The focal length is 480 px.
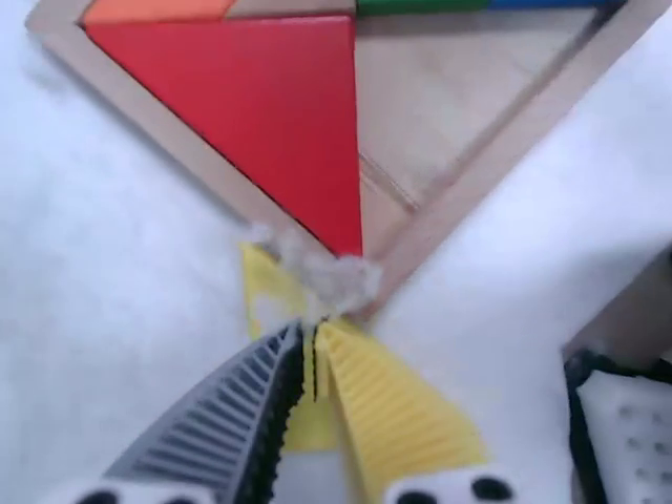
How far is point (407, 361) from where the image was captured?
15.1cm

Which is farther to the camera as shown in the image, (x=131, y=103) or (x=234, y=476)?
(x=131, y=103)

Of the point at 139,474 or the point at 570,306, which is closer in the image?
the point at 139,474

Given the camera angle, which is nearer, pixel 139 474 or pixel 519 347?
pixel 139 474

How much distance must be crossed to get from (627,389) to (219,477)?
120mm

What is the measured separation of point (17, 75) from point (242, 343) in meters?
0.097

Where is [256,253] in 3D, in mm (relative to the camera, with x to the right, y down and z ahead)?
(-19, 2, 136)

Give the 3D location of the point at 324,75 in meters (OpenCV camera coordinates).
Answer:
(0.000, -0.044, 0.124)

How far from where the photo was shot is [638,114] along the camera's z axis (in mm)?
135

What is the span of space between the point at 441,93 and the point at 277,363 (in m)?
0.087

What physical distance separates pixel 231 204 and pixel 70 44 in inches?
2.28

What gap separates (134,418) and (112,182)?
0.236 feet

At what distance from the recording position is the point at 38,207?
13.7cm

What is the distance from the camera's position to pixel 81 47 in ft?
0.410

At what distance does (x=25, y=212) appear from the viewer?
0.449ft

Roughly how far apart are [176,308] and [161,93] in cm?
6.1

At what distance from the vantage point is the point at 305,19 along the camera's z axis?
121 millimetres

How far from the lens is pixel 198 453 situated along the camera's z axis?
0.284ft

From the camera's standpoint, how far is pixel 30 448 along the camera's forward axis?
15.2cm

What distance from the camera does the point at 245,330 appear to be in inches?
5.65

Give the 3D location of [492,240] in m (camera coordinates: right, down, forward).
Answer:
(0.050, -0.001, 0.142)
